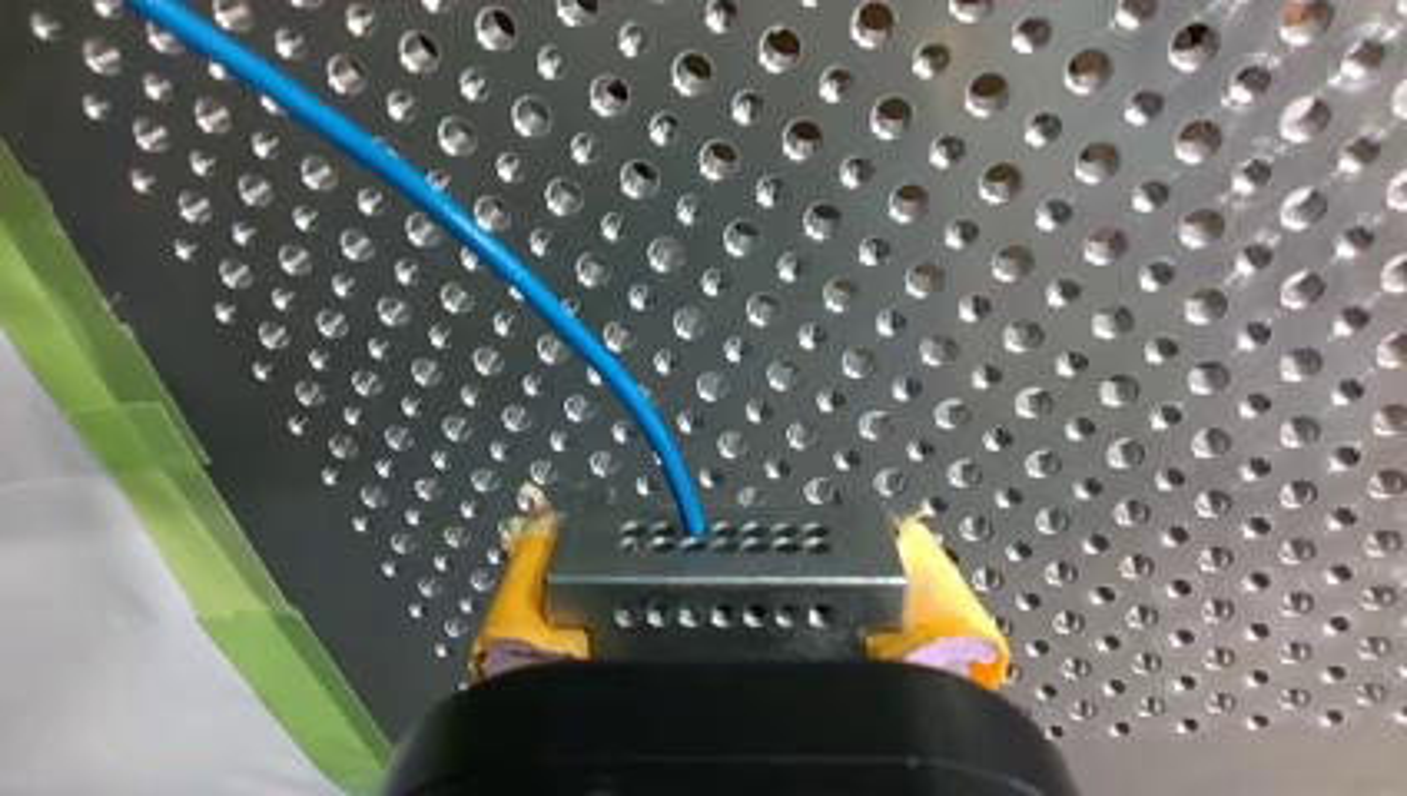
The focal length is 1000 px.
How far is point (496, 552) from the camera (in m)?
0.326
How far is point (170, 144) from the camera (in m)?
0.255
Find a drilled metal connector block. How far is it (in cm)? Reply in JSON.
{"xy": [774, 588], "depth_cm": 11.0}
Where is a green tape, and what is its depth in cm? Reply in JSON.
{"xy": [84, 356], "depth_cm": 30.4}
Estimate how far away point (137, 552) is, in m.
0.357
